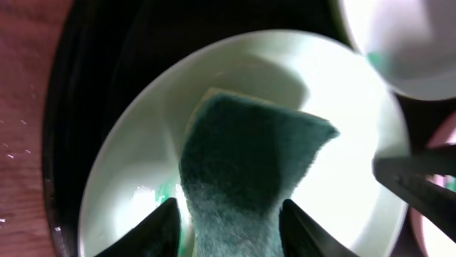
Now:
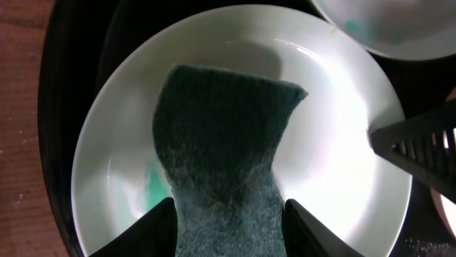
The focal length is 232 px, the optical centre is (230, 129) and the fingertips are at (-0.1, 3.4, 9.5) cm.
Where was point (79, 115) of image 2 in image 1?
[92, 137]
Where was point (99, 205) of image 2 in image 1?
[105, 235]
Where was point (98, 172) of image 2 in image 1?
[109, 195]
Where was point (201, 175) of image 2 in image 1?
[231, 213]
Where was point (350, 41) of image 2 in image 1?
[376, 78]
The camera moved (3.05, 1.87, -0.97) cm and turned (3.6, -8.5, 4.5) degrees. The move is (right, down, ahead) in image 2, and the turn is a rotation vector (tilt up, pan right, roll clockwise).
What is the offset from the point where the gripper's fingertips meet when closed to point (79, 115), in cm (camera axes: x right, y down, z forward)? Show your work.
In image 1: (92, 137)
Lens distortion: small
Without the rotation = (92, 137) rotated by (-3.6, 8.5, -4.5) degrees = (136, 159)
Shift in x = 136 − 79 = 57 px
Pixels from centre = 136 − 230 = -94 px
Depth = (focal length × move right − pixels from centre × move ahead) / shift = (232 × 3.05 − (-94) × (-0.97)) / 57 = (707.6 − 91.18) / 57 = 616.42 / 57 = 10.8 cm
Right of the camera = (x − centre x) × depth / focal length = (79 − 230) × 10.8 / 232 = -7.0 cm
Down from the camera = (y − centre y) × depth / focal length = (115 − 129) × 10.8 / 232 = -0.7 cm
From the fingertips = (right, down, depth) − fingertips = (-7.0, -0.7, 10.8) − (-0.1, 3.4, 9.5) = (-6.9, -4.1, 1.3) cm
If I closed now, would that point be between the fingertips? no
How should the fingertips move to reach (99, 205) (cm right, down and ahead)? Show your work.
In image 1: (105, 235)
Lens distortion: small
Without the rotation = (105, 235) rotated by (-3.6, 8.5, -4.5) degrees = (152, 254)
Shift in x = 152 − 99 = 53 px
Pixels from centre = 152 − 230 = -78 px
Depth = (focal length × move right − pixels from centre × move ahead) / shift = (232 × 3.05 − (-78) × (-0.97)) / 53 = (707.6 − 75.66) / 53 = 631.94 / 53 = 11.9 cm
Right of the camera = (x − centre x) × depth / focal length = (99 − 230) × 11.9 / 232 = -6.7 cm
Down from the camera = (y − centre y) × depth / focal length = (205 − 129) × 11.9 / 232 = 3.9 cm
From the fingertips = (right, down, depth) − fingertips = (-6.7, 3.9, 11.9) − (-0.1, 3.4, 9.5) = (-6.6, 0.5, 2.4) cm
If I closed now, would that point be between the fingertips? no
